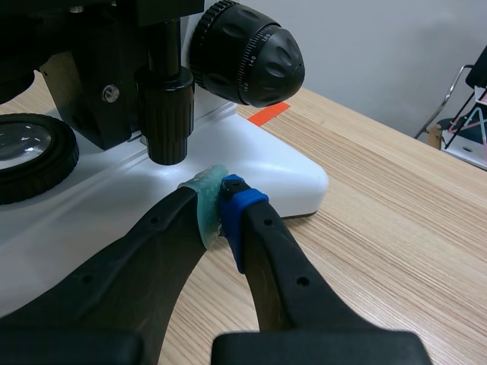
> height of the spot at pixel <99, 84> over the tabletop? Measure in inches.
4.6 inches
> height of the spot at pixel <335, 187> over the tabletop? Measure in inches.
0.0 inches
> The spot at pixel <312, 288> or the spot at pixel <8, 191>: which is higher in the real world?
The spot at pixel <312, 288>
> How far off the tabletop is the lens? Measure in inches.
7.8 inches
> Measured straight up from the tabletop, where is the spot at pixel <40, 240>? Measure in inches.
2.2 inches
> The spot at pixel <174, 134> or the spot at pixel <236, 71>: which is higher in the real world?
The spot at pixel <236, 71>
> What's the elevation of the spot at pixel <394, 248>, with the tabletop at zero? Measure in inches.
0.0 inches
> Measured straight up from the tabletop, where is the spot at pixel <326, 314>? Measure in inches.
5.5 inches
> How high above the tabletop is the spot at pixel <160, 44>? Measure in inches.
5.8 inches
